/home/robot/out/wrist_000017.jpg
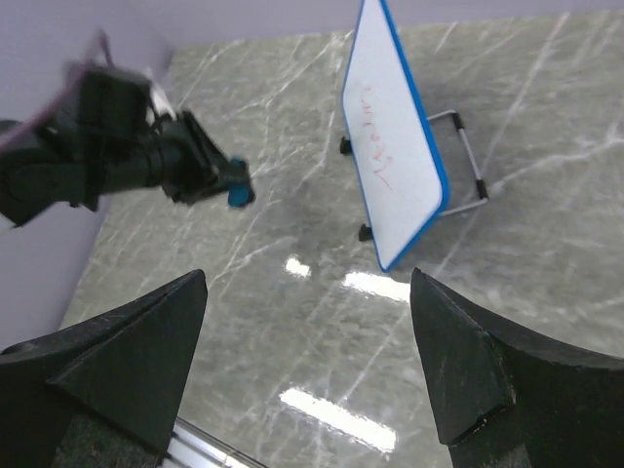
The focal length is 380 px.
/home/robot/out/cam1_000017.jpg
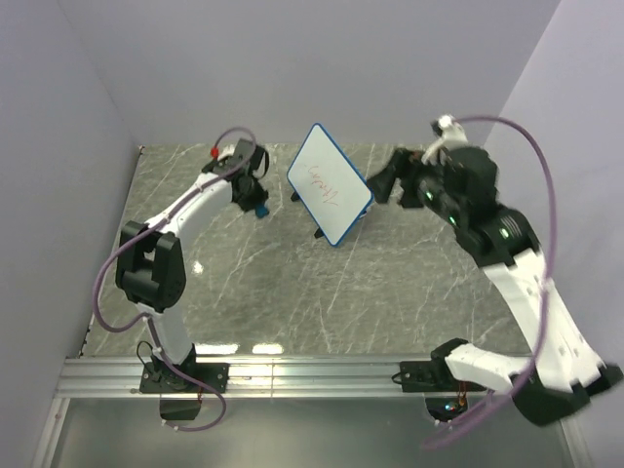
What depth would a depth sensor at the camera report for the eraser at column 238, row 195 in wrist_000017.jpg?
About 52.3 centimetres.

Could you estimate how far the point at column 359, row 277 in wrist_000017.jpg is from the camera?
About 53.4 centimetres.

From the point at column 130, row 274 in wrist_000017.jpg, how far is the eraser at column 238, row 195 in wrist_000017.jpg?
About 34.3 centimetres.

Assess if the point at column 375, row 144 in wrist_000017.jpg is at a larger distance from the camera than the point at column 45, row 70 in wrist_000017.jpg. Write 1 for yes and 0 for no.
0

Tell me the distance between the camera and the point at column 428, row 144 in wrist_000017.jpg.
About 33.4 centimetres.

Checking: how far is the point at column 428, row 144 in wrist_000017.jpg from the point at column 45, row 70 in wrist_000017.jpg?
About 73.5 centimetres.

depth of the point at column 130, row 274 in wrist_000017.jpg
About 72.3 centimetres.

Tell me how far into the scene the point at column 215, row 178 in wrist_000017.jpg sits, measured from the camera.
About 45.0 centimetres.

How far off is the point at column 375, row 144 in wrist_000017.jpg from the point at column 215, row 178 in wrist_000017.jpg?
About 19.9 centimetres.

